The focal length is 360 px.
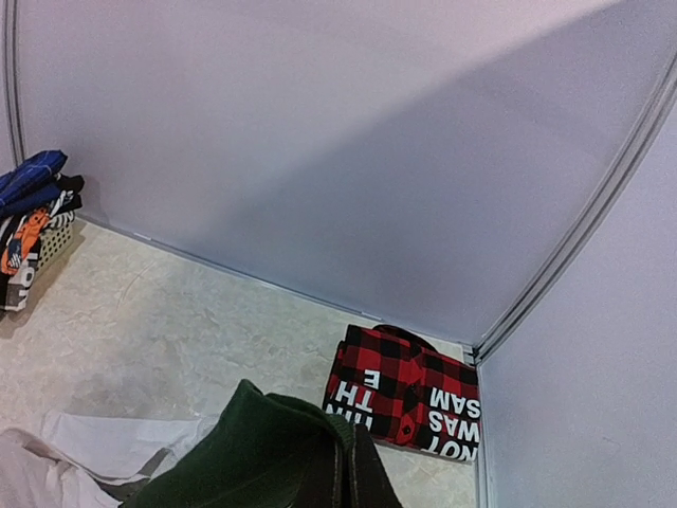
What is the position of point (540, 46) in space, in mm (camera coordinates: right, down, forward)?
(283, -293, 400)

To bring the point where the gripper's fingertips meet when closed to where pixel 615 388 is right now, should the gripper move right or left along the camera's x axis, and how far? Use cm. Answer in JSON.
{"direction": "right", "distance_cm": 37.7}

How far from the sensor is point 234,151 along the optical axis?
1.865 ft

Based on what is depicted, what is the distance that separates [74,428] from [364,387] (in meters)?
0.454

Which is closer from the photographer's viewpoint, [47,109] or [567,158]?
[567,158]

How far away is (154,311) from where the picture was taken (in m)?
0.576

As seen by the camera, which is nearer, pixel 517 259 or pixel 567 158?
pixel 567 158

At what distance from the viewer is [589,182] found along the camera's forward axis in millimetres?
506

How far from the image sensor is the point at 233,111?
52.7 cm

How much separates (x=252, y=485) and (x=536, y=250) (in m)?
0.640

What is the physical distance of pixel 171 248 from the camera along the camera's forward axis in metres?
0.703

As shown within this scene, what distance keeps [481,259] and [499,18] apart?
413mm

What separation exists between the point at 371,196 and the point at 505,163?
0.225 metres

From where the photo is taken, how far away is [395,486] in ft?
1.535

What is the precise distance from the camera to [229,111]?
0.528m

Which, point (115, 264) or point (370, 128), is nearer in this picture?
point (370, 128)

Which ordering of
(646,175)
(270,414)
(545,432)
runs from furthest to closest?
(545,432) → (646,175) → (270,414)

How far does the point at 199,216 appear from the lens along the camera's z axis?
658mm

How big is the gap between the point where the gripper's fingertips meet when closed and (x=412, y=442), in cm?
49.1

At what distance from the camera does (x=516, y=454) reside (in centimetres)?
51.6

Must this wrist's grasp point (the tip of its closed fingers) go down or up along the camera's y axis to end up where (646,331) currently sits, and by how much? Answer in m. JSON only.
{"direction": "down", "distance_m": 0.053}

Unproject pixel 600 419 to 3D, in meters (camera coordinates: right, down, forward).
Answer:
(0.363, 0.233, 0.375)

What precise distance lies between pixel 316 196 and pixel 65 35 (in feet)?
1.932

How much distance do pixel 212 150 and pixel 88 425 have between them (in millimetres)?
480

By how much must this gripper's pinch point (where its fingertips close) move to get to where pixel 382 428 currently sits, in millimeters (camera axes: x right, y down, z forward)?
(63, 216, 413)

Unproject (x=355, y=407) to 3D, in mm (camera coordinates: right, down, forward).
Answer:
(24, 240, 524)

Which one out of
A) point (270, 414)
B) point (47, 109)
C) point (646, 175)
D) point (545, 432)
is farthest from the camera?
point (47, 109)
